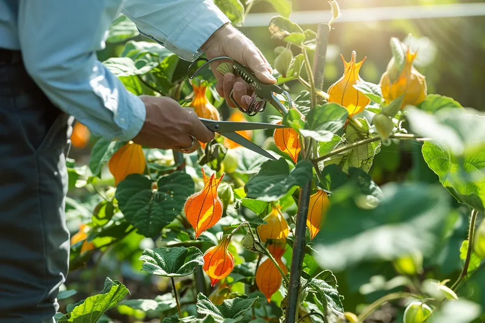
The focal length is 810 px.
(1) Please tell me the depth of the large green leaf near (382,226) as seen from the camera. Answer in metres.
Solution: About 1.00 meters from the camera.
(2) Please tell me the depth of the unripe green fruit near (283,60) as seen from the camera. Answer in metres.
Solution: About 1.41 meters from the camera.
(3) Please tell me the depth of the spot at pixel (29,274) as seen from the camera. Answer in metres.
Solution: About 1.34 meters from the camera.
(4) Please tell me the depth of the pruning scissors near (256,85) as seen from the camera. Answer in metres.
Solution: About 1.46 meters from the camera.
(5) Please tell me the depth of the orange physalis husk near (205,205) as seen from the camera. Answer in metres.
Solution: About 1.43 meters from the camera.
